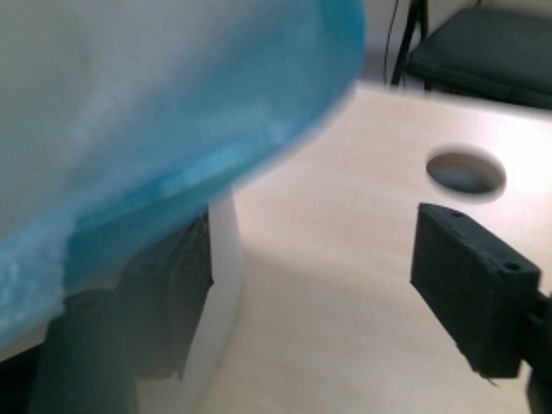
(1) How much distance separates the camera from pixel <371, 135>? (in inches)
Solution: Pixel <371, 135> sits about 10.9 in away.
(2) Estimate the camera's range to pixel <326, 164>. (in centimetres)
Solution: Approximately 25.8 cm.
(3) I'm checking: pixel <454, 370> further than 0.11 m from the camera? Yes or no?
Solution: yes
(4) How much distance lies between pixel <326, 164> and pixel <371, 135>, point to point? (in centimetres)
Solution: That's roughly 4.7 cm.
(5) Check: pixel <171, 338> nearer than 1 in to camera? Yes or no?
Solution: no
